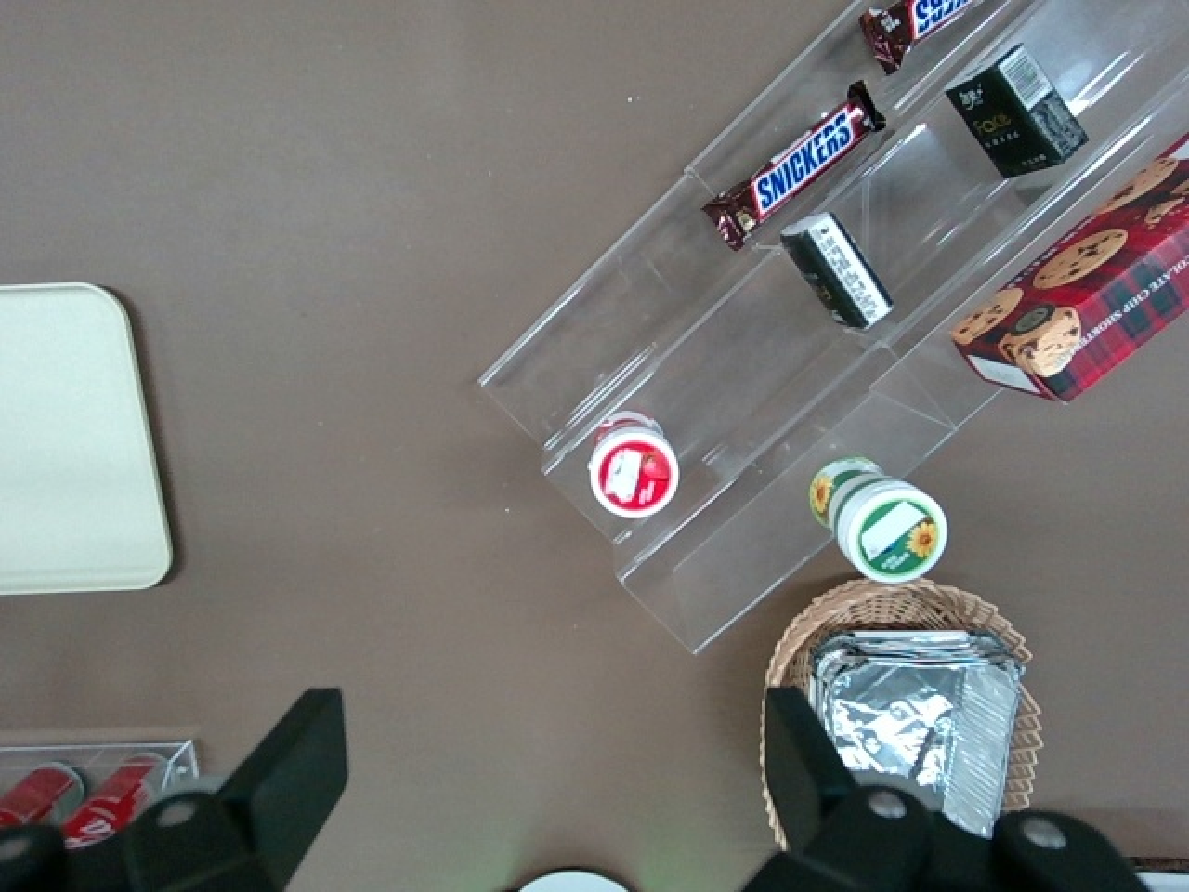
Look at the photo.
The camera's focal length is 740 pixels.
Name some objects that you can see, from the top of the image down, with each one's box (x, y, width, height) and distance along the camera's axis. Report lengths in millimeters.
1. clear plastic tray: [481, 0, 708, 650]; 600 mm
2. chocolate bar: [702, 82, 184, 169]; 488 mm
3. chocolate bar: [780, 214, 114, 115]; 402 mm
4. white round container: [589, 411, 91, 107]; 408 mm
5. white round container: [810, 459, 137, 125]; 368 mm
6. wicker basket: [760, 580, 282, 269]; 618 mm
7. silver foil package: [810, 632, 214, 204]; 581 mm

